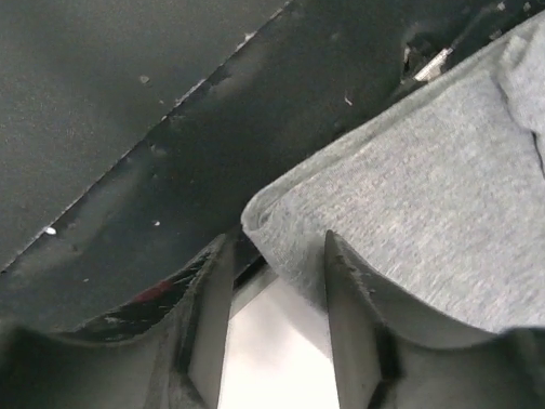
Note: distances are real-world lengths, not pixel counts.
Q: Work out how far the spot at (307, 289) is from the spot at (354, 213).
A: 3.3 cm.
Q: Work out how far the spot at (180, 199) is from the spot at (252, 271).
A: 3.9 cm.
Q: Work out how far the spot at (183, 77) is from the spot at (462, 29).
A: 10.1 cm.
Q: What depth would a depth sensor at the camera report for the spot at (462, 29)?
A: 14.8 cm.
